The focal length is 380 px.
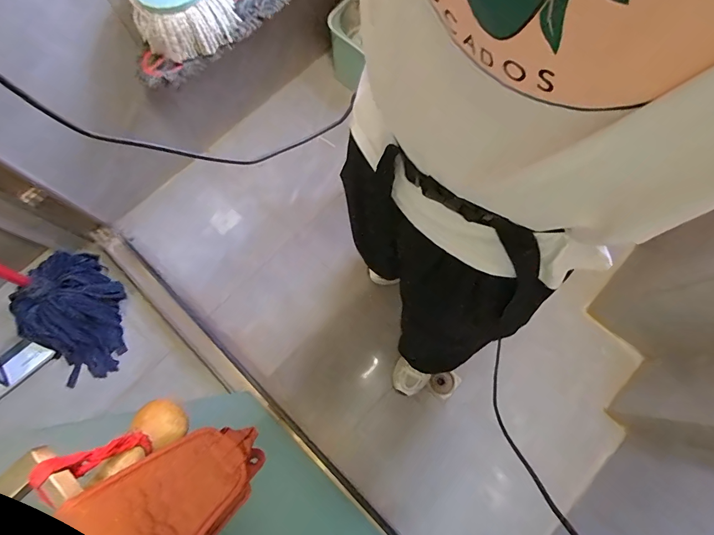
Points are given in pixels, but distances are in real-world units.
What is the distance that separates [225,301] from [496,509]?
1131 millimetres

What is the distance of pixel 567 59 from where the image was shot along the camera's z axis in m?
0.157

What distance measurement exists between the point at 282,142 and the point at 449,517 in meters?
1.558

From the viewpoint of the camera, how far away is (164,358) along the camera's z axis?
1270mm

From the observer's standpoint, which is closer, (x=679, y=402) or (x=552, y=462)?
(x=679, y=402)

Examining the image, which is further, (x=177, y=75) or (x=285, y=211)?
(x=285, y=211)

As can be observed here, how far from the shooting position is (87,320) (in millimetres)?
1295

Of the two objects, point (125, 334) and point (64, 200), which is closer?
point (64, 200)

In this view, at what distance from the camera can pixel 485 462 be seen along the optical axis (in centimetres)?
132.8

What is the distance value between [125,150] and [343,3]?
89.3 cm

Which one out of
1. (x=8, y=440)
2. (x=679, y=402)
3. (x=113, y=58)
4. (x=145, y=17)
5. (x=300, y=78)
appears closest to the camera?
(x=145, y=17)

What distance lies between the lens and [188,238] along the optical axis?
1.388 metres

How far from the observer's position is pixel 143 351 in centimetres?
128.9

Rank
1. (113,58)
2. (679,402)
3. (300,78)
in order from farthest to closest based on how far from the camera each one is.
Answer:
(300,78) → (113,58) → (679,402)

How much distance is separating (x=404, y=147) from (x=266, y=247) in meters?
1.111

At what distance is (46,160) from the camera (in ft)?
3.418

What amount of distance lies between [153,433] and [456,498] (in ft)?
3.915

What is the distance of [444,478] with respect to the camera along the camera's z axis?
52.77 inches

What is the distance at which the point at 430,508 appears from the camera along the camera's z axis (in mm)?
1295

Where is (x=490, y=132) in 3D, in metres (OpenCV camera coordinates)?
(0.097, -0.097, 0.276)

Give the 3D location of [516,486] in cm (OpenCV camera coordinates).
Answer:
(51.9, 71.3, 124.1)

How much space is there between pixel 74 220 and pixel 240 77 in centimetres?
77.1

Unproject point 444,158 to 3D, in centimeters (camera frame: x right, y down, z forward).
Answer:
(7.4, -9.3, 32.4)
